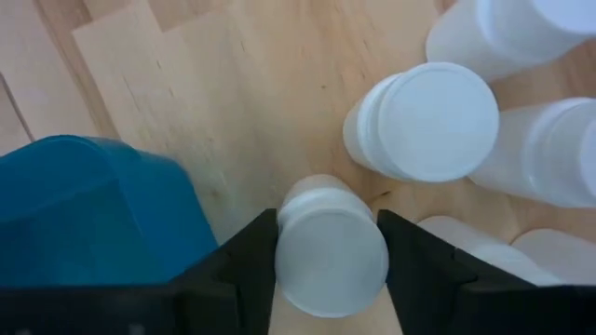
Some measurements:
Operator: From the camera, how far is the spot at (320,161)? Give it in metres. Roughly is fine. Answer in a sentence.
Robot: The range from the camera to the spot at (320,161) is 0.16 m.
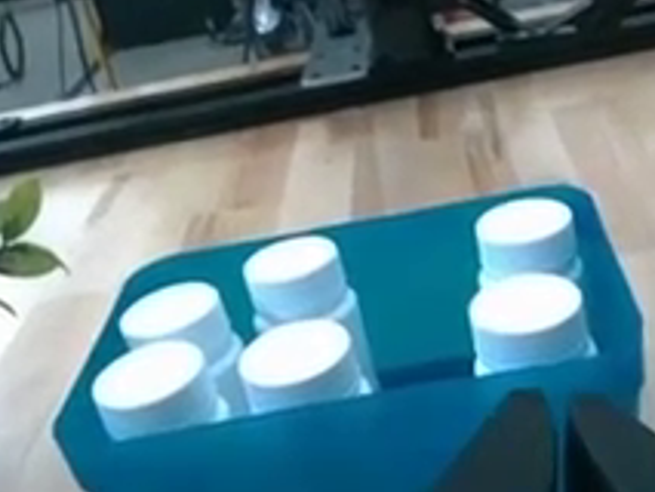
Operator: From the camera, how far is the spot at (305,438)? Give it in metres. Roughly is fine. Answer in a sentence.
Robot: The range from the camera to the spot at (305,438) is 0.30 m.
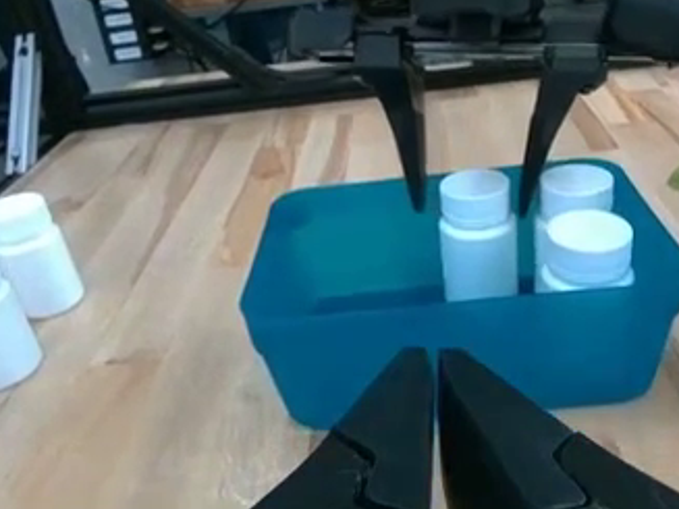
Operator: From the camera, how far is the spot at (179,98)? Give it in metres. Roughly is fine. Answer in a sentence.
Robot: The range from the camera to the spot at (179,98) is 0.77 m.
